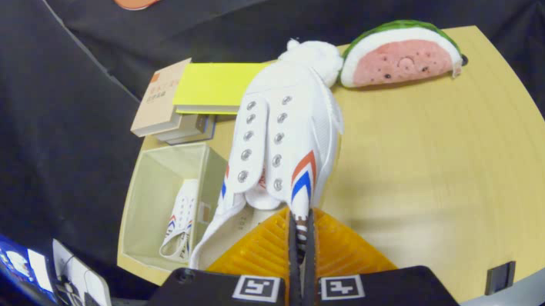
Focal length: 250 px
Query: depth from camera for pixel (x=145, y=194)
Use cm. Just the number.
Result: 50.2
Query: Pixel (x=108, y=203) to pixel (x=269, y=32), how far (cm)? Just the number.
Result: 107.4
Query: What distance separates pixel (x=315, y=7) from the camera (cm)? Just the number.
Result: 60.1
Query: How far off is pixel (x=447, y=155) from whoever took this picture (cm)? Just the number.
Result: 39.7
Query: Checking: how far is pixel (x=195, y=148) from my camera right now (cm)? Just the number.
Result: 47.4
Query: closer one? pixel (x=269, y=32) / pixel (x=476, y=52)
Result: pixel (x=476, y=52)
